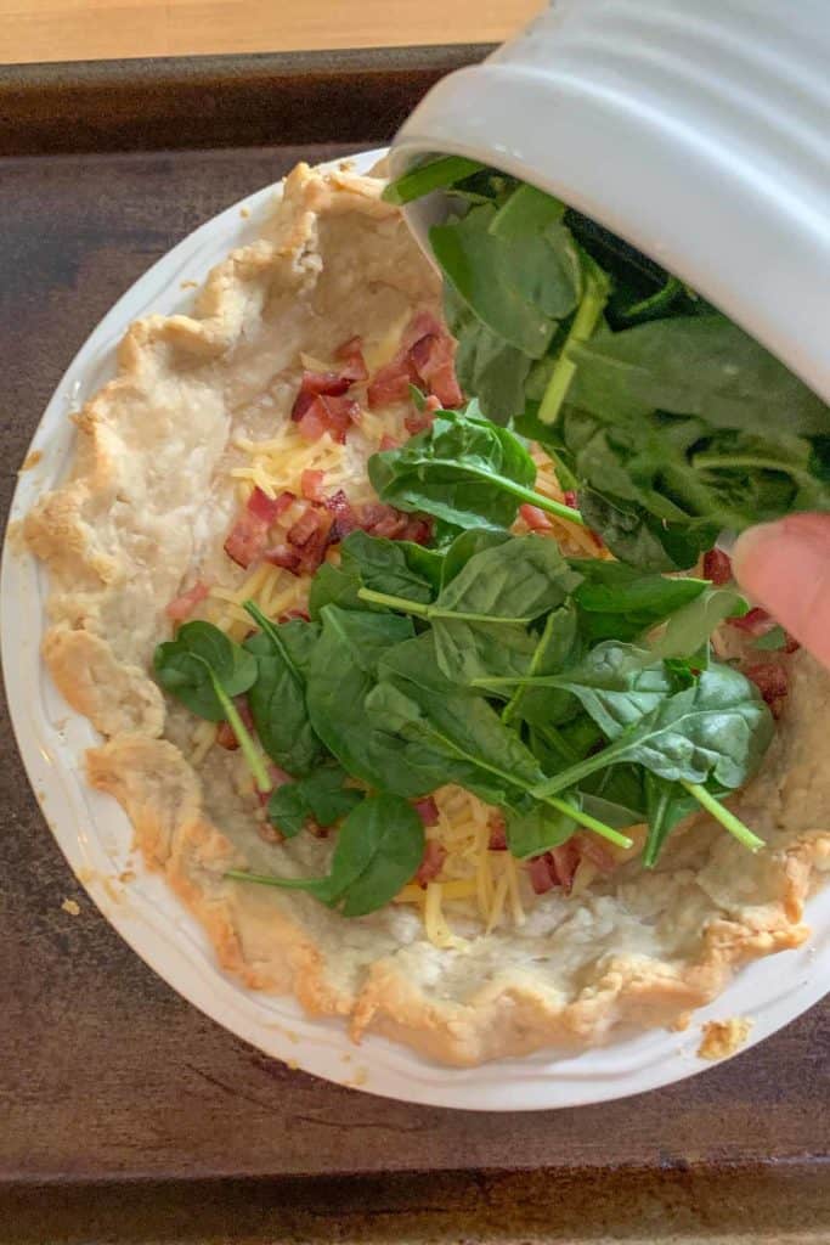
(1) Which has the larger depth value, the shredded cheddar cheese or the green spinach stem near (572, 339)?
Solution: The shredded cheddar cheese.
(2) Which has the larger depth value, the pile of spinach near (479, 702) or the chopped bacon near (419, 365)?
Solution: The chopped bacon.
(3) Estimate depth: the spinach leaf near (685, 734). Measure in cm.
Solution: About 46.3 cm.
(4) For this image, determine the depth of pixel (786, 699). Measure in cm.
Solution: About 49.8 cm.
